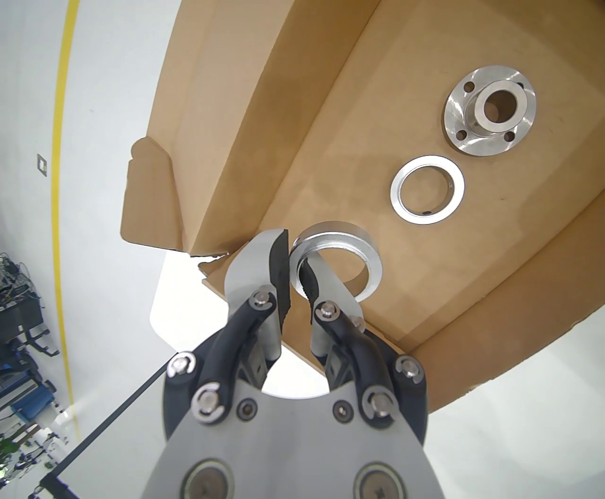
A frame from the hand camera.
How far off is the surface at (125, 219) from whoever took this picture?
Answer:
20.6 cm
From the camera, how far is the surface at (332, 265)?
Answer:
22.0 cm
Any idea how far the surface at (332, 265) is from the surface at (125, 219)?
Answer:
20.0 cm
I need to know: is the surface at (358, 161) nearer the camera than the surface at (162, 95) is? Yes or no?
Answer:
yes
farther from camera: the surface at (95, 169) than the surface at (393, 163)? Yes or no?
Answer:
yes
What is the distance between the camera and the surface at (136, 65)?
Answer:
96.4 cm
In the actual world, the surface at (136, 65) is how far from the surface at (393, 163)?
Answer:
137.6 cm
